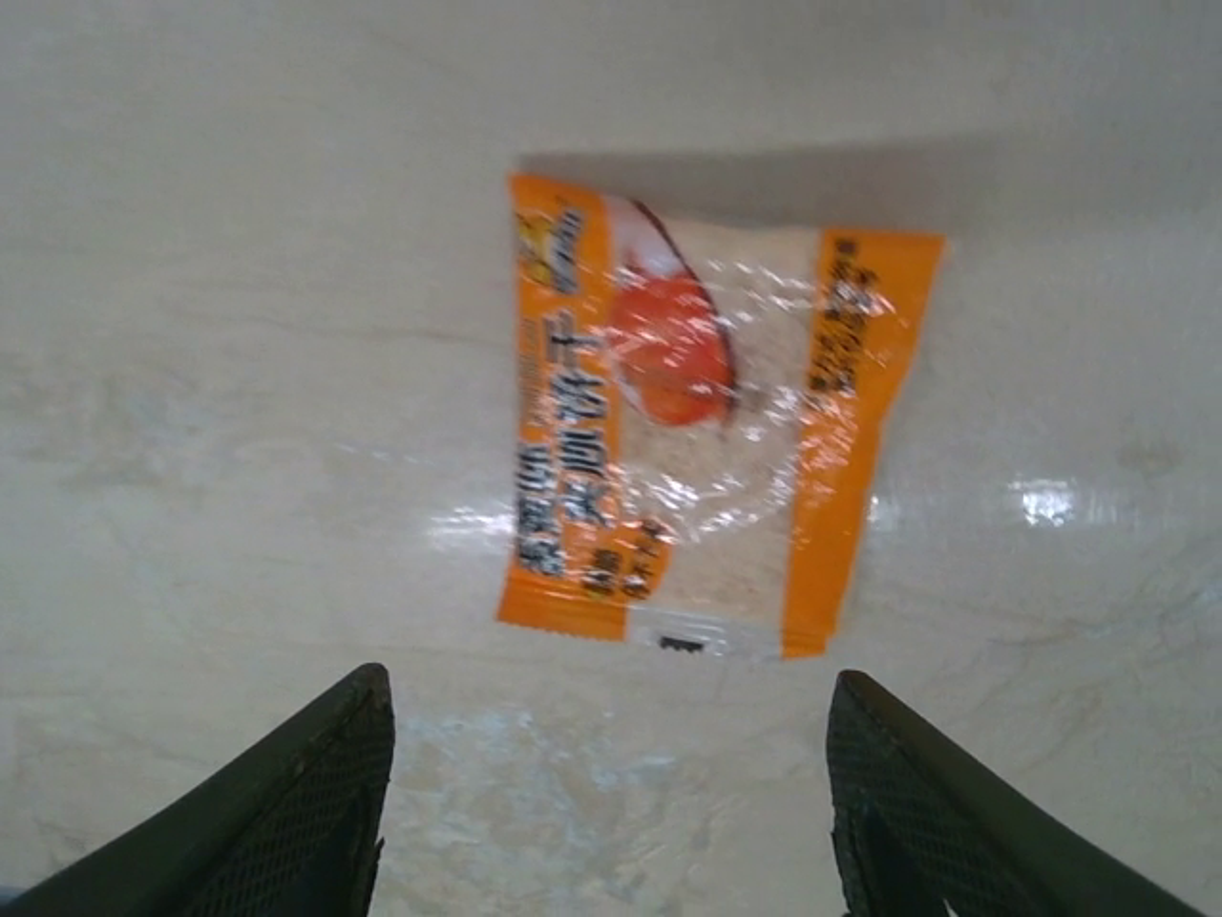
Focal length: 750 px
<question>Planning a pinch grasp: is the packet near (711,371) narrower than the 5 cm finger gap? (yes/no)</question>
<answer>no</answer>
